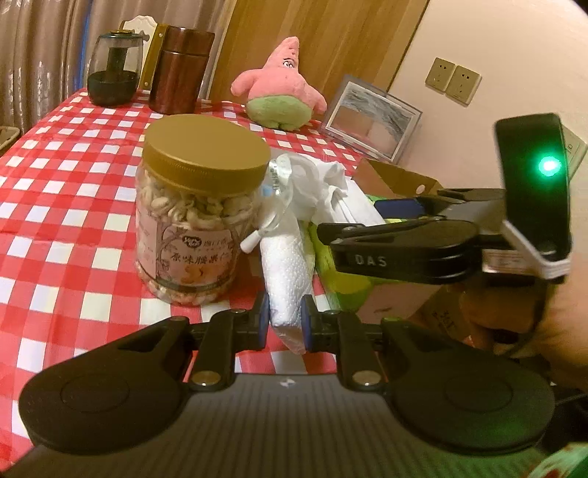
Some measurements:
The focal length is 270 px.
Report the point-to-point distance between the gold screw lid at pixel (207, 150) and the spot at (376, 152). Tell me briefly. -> Just about 564 mm.
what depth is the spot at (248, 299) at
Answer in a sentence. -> It's 247 mm away.
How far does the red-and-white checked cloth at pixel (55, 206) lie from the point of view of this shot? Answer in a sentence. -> The depth is 233 mm.
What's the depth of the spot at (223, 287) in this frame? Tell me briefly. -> About 235 mm from the camera.
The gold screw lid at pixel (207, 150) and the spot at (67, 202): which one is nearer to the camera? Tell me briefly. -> Looks like the gold screw lid at pixel (207, 150).
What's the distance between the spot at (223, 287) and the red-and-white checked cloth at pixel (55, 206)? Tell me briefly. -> 226 mm or so.
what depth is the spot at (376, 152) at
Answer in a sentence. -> The spot at (376, 152) sits about 634 mm away.
